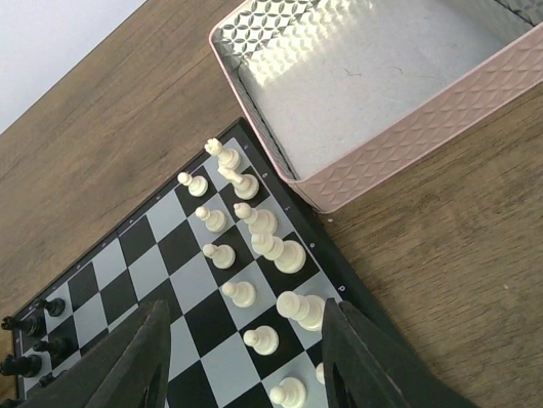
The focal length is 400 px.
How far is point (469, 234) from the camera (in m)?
0.215
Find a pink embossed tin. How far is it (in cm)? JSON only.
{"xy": [378, 45], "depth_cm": 29.0}
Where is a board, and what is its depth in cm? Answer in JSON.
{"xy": [151, 259], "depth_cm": 30.4}
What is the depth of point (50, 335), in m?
0.328
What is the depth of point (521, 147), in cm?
21.8
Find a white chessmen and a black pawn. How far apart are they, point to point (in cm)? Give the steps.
White chessmen: pixel (259, 219), depth ≈ 24.9 cm
Black pawn: pixel (54, 307), depth ≈ 32.7 cm
Gap in the image plane ≈ 18.3 cm
Depth gap = 32.7 - 24.9 = 7.8 cm
Distance = √(gap in the image plane² + depth gap²) = √(18.3² + 7.8²) = 19.9 cm
